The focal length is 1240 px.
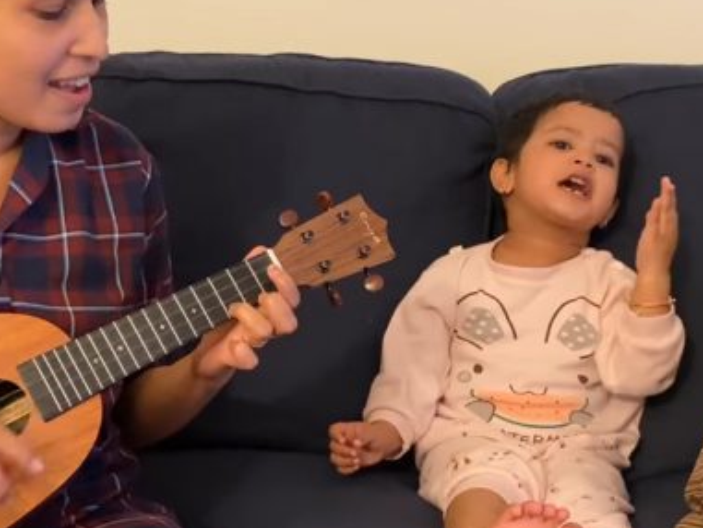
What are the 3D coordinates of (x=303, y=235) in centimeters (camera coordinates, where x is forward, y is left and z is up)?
(131, 5, 3)

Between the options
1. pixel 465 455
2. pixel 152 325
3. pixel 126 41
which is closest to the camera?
pixel 152 325

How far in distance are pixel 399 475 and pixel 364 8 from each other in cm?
81

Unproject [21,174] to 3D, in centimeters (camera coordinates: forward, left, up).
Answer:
(131, 35, 10)

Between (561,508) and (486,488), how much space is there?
109mm

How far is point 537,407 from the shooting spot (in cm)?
168

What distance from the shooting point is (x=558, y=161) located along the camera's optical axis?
167 cm

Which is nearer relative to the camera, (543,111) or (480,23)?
(543,111)

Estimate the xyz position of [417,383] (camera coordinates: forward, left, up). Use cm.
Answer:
(169, -9, -16)

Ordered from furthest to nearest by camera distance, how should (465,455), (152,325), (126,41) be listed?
(126,41) > (465,455) > (152,325)

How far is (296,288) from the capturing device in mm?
1297

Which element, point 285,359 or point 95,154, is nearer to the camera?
point 95,154

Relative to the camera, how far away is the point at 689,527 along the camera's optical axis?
1551mm

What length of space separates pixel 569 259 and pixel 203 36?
0.75 m

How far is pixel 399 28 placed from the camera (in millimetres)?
2103

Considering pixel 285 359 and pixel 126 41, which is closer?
pixel 285 359

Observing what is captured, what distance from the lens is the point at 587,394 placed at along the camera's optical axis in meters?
1.70

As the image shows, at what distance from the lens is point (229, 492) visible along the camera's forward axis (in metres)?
1.62

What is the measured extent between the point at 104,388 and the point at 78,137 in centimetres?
32

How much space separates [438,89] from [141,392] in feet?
2.06

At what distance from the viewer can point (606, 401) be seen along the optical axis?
1707 millimetres

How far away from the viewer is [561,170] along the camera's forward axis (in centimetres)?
167

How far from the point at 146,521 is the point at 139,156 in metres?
0.42
